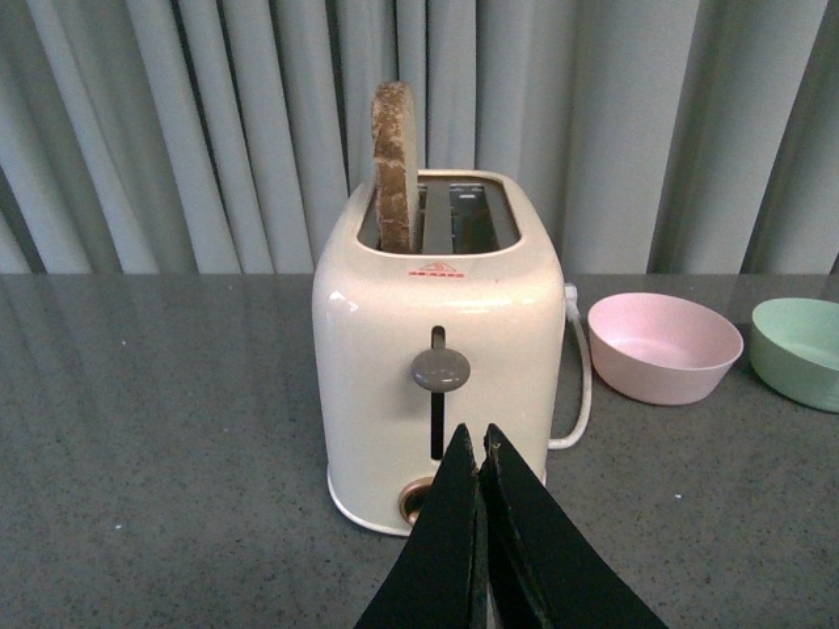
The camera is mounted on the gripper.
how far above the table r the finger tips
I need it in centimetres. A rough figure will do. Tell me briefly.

I'd estimate 19 centimetres.

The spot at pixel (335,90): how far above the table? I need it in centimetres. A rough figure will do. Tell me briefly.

Its height is 20 centimetres.

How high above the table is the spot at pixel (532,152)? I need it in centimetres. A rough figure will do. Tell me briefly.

It's 14 centimetres up.

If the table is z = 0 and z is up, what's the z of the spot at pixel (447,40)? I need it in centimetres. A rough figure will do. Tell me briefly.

Its height is 24 centimetres.

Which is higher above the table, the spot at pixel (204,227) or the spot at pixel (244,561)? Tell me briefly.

The spot at pixel (204,227) is higher.

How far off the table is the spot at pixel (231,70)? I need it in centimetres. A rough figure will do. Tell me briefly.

Its height is 22 centimetres.

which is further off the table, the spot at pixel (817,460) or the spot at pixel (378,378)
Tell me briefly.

The spot at pixel (378,378) is higher.

